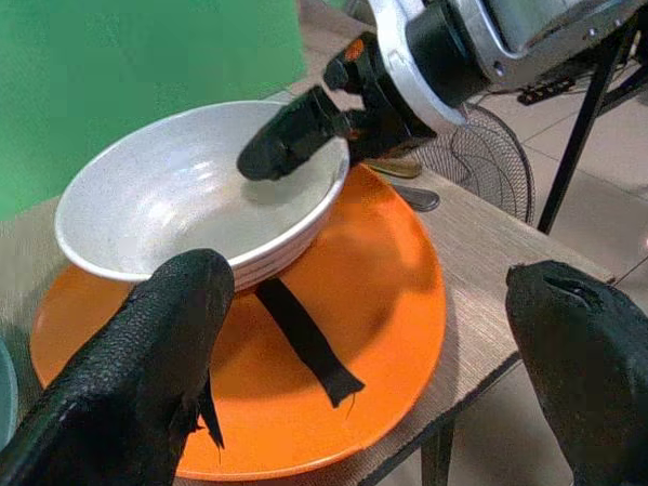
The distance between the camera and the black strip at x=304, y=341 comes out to 0.242 meters.
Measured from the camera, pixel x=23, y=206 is 0.376 meters away.
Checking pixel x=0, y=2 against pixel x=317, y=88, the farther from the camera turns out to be pixel x=0, y=2.
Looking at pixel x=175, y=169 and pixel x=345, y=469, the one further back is pixel x=175, y=169.
